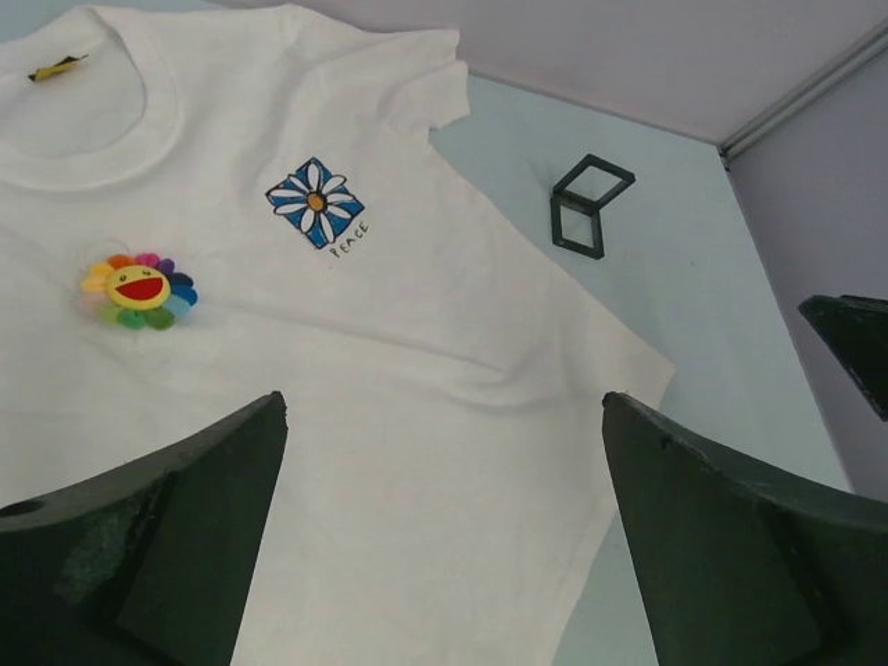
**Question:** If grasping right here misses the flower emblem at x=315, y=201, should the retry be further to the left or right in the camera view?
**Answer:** left

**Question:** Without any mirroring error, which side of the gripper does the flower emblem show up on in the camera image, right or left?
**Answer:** left

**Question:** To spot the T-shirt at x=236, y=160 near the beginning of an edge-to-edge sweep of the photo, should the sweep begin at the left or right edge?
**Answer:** left

